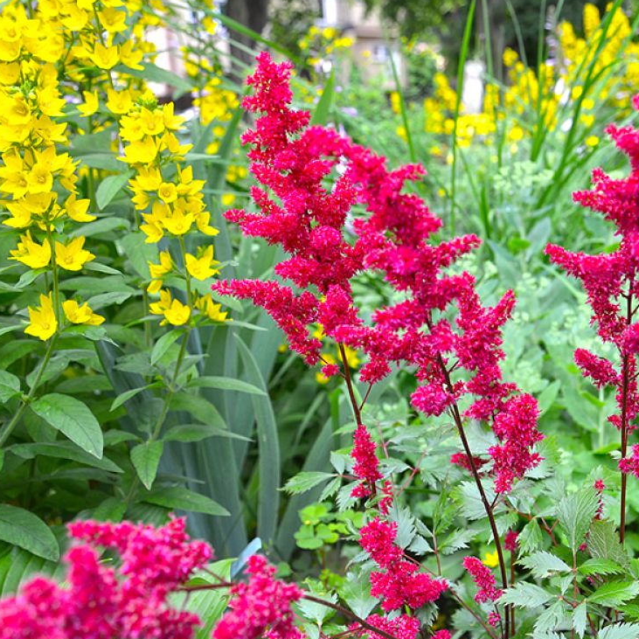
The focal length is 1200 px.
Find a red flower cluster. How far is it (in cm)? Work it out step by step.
Pixel: (383, 250)
Edges: (243, 100), (523, 472)
Apparent span = √((523 − 243)² + (472 − 100)²) = 466 px
Actual span ≈ 22.9 cm
Distance = focal length × actual span ÷ apparent span = 1200 × 22.9 ÷ 466 = 59.0 cm
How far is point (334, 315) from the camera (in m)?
0.59
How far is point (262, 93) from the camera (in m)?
0.60
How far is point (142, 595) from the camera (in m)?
0.45
